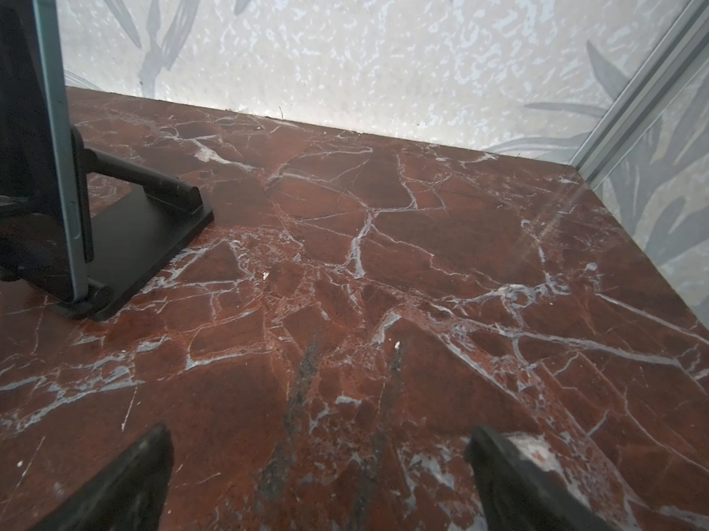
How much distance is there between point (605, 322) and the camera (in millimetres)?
252

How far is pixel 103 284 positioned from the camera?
0.526 ft

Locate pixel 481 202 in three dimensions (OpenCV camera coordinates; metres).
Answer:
(0.127, -0.060, 0.329)

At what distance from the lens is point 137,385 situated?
0.148 m

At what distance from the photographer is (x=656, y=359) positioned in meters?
0.239

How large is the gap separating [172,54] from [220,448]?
17.14 inches

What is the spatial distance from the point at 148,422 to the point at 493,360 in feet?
0.675

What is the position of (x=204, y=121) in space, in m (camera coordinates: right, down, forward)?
(-0.179, -0.161, 0.337)

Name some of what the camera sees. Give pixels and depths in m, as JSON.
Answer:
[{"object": "black stand", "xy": [147, 231], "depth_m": 0.207}, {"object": "upright phone", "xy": [27, 151], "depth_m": 0.118}]

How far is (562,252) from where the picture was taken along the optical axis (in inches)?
11.81

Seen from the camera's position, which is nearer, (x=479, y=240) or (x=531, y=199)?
(x=479, y=240)

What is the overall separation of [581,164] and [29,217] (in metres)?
0.569

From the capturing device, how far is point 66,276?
0.140m

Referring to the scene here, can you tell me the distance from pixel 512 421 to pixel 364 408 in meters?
0.086

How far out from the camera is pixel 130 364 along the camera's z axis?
0.154m

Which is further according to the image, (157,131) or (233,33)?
(233,33)

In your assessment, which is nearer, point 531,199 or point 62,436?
point 62,436

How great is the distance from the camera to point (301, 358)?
7.02 inches
